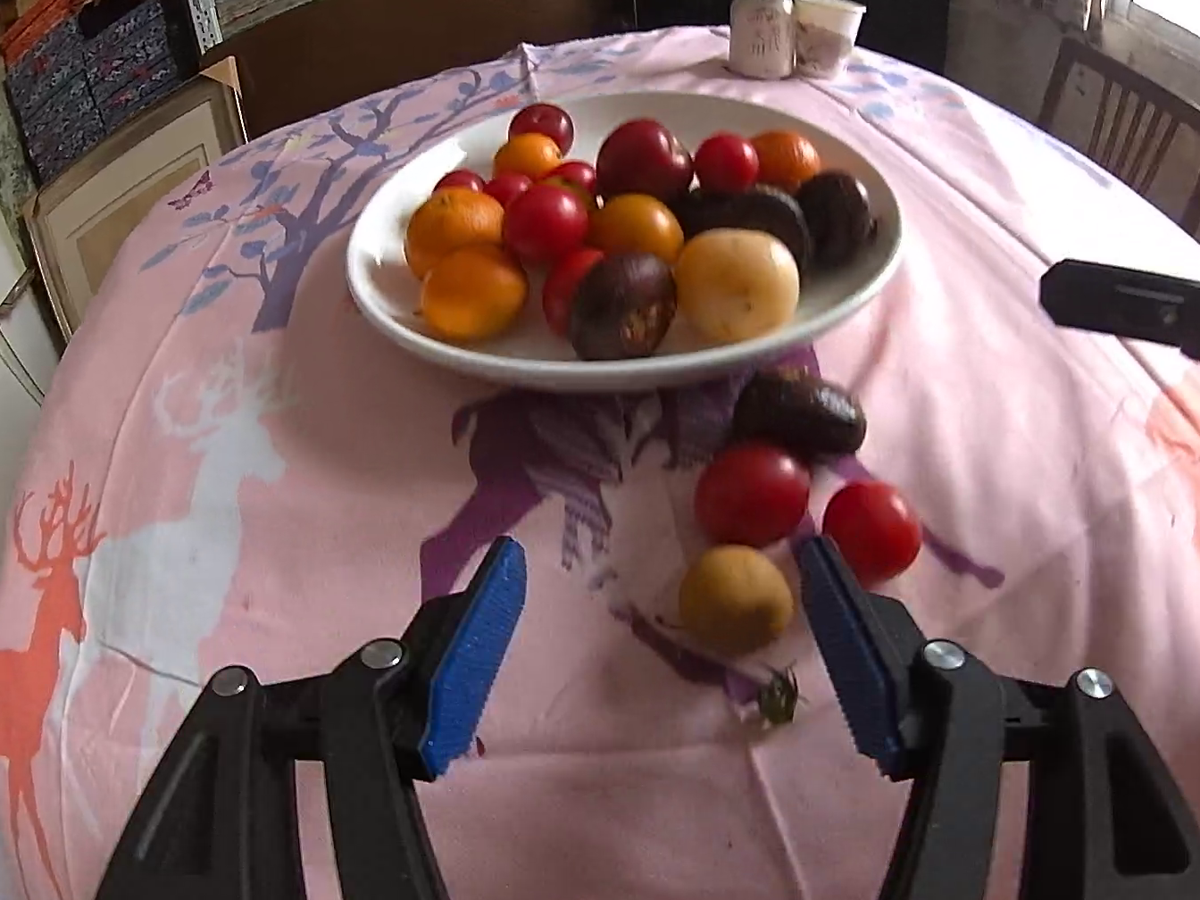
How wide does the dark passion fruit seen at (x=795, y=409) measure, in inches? Somewhere near 1.0 inches.
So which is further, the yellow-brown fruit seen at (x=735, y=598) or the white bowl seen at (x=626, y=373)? The white bowl, I'd say.
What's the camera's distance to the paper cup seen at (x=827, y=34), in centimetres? 42.5 centimetres.
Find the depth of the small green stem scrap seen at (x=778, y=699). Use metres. 0.125 metres or so.
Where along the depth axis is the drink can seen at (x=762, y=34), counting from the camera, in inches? 16.7 inches from the camera.
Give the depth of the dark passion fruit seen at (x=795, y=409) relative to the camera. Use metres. It's about 0.150 metres away.
